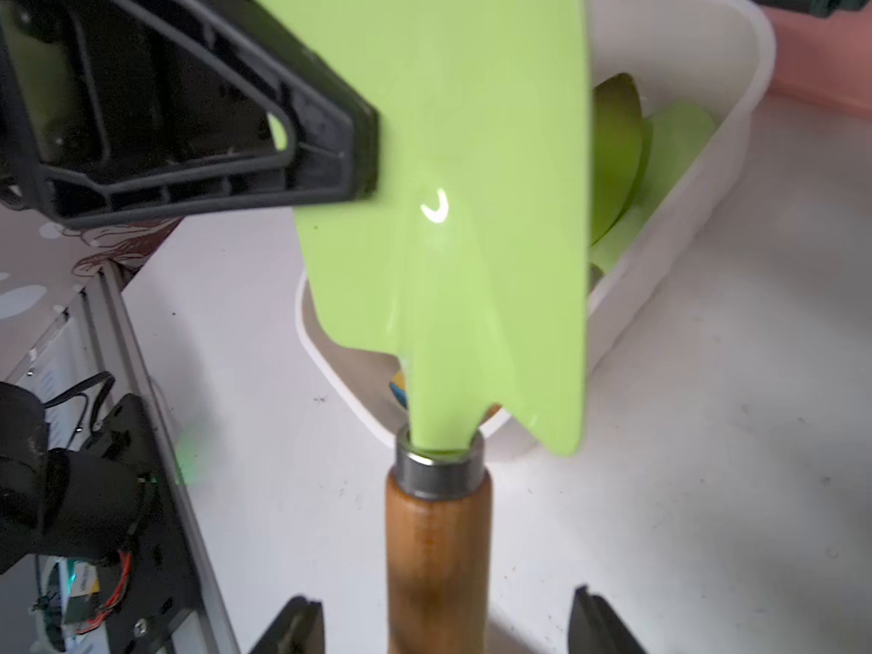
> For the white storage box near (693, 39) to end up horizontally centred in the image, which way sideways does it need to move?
left
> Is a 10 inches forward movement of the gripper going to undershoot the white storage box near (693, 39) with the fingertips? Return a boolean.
false
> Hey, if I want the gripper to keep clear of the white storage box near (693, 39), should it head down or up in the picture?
down
